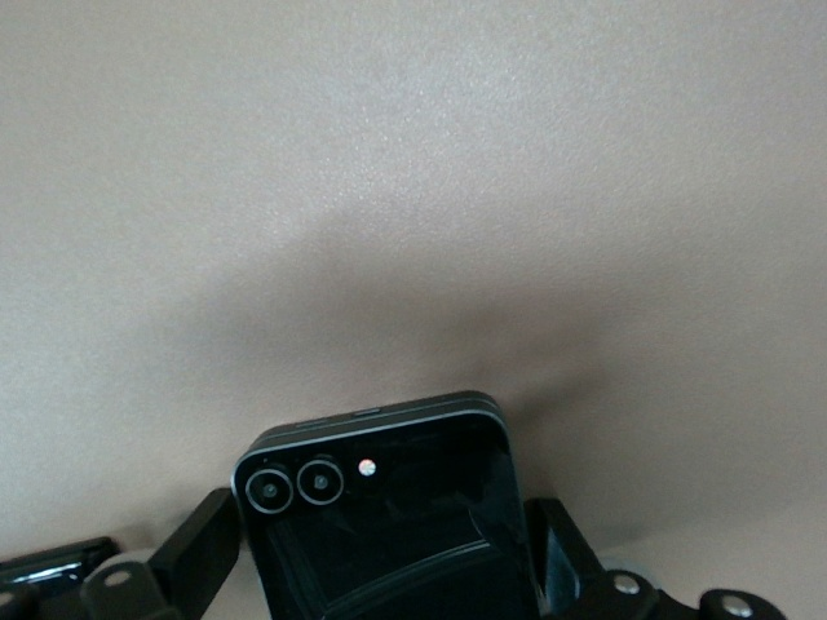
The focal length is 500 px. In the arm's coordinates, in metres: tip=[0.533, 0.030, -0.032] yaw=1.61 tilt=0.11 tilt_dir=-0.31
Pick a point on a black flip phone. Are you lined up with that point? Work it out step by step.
Black flip phone: pixel (388, 517)
Spot straight below the gripper: (386, 504)
Offset right in the image ≈ 0.005 m
Offset up in the image ≈ 0.020 m (measured in the arm's xy plane; from this camera angle, the point appears below the landing spot)
Image right, in the arm's axes = (cos(yaw), sin(yaw)) = (cos(1.61), sin(1.61)) = (-0.039, 0.999)
Image up, in the arm's axes = (-sin(yaw), cos(yaw)) = (-0.999, -0.039)
Move = offset right · image right + offset up · image up = 0.005 · (-0.039, 0.999) + 0.020 · (-0.999, -0.039) = (-0.020, 0.004) m
Goal = tip + move = (0.533, 0.030) + (-0.020, 0.004) = (0.513, 0.034) m
Length of the move = √((-0.020)² + 0.004²) = 0.02040 m
Lined up (within 0.02 m)? 0.02040 ≥ 0.02, so no
